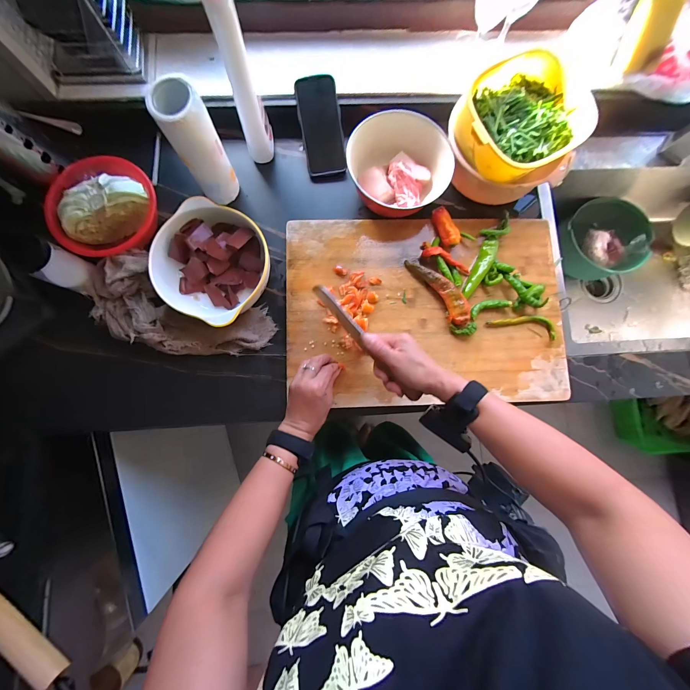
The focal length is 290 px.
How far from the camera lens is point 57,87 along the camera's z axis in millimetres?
503

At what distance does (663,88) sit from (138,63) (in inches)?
37.37

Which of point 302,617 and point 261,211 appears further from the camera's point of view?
point 261,211

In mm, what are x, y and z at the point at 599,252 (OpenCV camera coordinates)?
(602, -220, 689)

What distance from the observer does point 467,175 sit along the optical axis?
20.40 inches

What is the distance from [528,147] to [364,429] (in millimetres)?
993

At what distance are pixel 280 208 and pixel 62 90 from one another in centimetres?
41.3

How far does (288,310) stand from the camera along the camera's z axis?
0.511 m

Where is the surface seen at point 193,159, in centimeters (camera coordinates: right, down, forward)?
(-22.9, -28.1, 44.1)

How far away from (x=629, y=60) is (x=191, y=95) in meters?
0.758

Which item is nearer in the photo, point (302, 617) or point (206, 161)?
point (302, 617)

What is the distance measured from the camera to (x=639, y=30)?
0.509 m

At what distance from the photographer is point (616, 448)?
1.199 m

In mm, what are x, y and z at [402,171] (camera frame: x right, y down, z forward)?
(102, -307, 516)

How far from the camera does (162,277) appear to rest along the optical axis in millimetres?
477

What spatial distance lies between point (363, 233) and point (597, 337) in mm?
678

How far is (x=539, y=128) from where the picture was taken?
466mm

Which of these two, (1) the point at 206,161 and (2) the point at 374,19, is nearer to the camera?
(1) the point at 206,161

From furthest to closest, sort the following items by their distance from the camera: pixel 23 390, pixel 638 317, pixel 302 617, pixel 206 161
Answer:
pixel 638 317 → pixel 23 390 → pixel 206 161 → pixel 302 617

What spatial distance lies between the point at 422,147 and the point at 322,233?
0.238 metres

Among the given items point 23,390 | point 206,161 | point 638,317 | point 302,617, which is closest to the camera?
point 302,617

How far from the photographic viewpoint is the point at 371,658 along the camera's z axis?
0.166 metres

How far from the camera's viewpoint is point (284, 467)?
1.282 feet
